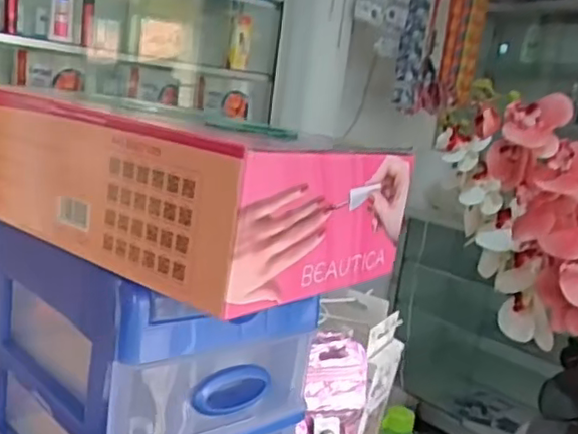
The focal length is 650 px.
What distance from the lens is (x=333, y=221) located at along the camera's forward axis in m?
0.297

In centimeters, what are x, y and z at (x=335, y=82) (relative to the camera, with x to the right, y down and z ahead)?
(16.7, -48.1, 237.3)

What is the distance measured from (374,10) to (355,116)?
18.38 inches

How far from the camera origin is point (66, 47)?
1.786m

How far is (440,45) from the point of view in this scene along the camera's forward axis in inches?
100.01

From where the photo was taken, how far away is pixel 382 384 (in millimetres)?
526

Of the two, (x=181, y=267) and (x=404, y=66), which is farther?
(x=404, y=66)

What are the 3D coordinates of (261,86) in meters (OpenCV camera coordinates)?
(-0.091, -0.424, 2.152)

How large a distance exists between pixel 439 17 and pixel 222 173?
245.3cm

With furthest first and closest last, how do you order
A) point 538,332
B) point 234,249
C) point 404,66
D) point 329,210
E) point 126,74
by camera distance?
point 404,66 > point 126,74 > point 538,332 > point 329,210 > point 234,249

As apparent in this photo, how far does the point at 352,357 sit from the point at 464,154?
609 millimetres

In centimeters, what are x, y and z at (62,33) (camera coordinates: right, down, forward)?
(-60.5, -48.9, 175.3)

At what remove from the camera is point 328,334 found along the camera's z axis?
1.655ft

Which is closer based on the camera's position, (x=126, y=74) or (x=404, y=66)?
(x=126, y=74)

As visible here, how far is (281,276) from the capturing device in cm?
27.6

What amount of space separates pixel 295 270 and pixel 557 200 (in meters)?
0.669

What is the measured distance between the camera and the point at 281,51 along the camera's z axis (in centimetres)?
211.2

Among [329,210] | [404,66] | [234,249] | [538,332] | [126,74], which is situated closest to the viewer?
[234,249]

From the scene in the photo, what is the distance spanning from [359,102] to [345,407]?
225.3 centimetres

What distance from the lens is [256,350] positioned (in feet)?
1.164

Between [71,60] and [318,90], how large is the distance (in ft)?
2.942

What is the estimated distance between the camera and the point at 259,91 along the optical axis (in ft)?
7.078

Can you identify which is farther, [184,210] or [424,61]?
[424,61]
